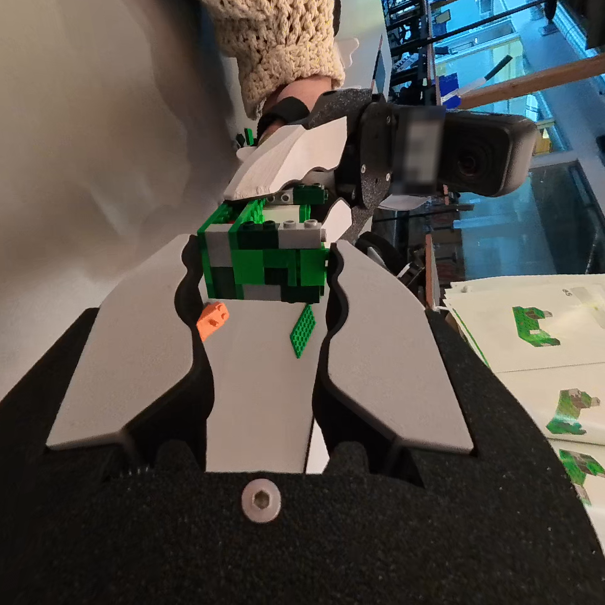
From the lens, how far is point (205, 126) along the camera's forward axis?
10.04 inches

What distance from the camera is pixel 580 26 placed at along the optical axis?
16.252 feet

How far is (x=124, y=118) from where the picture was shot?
0.609ft

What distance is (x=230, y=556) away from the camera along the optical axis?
4.7cm

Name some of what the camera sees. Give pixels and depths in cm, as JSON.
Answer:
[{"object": "green plate", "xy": [302, 331], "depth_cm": 41.2}, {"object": "open instruction booklet", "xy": [560, 365], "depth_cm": 39.2}, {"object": "model", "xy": [280, 269], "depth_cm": 13.2}]

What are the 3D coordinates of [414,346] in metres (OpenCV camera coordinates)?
(0.026, 0.009, 0.086)

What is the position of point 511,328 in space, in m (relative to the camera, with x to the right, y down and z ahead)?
(0.224, 0.023, 0.407)

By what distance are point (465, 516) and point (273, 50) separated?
0.948ft

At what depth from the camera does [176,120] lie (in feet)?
0.74

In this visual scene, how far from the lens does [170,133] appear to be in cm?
22.0

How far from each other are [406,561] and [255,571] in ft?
0.06

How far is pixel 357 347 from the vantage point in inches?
3.29

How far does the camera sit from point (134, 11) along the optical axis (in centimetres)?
19.0

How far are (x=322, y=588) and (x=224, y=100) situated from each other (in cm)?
32.8
